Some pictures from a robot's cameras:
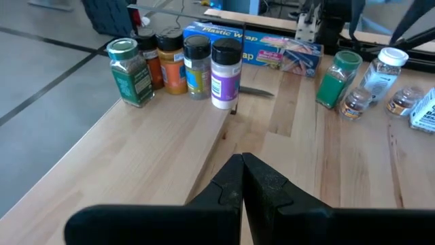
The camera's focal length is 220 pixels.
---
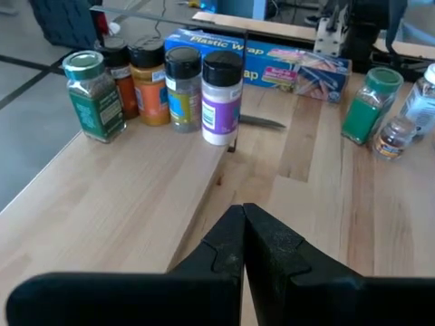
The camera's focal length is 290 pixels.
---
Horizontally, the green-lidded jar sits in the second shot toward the left.
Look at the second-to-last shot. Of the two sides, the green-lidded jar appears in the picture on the left.
